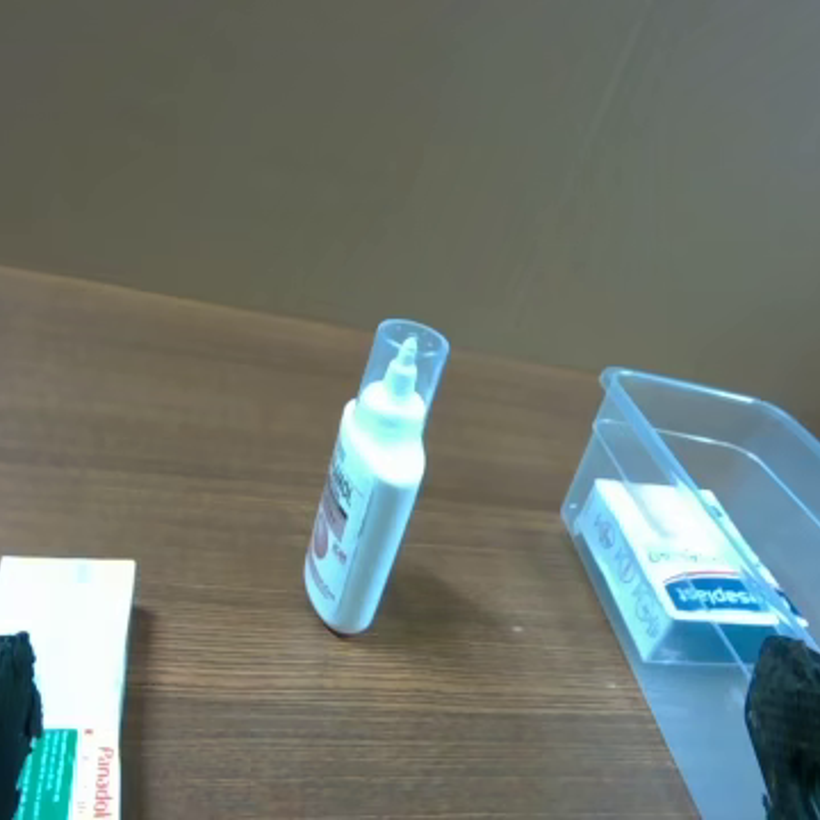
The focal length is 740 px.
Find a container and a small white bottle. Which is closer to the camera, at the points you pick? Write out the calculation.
Container: at (693, 443), depth ≈ 46.4 cm
Small white bottle: at (379, 463), depth ≈ 28.8 cm
Comparison: 28.8 < 46.4
Answer: small white bottle
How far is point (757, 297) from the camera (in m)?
0.66
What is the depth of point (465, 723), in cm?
30.8
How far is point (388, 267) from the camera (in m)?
0.60
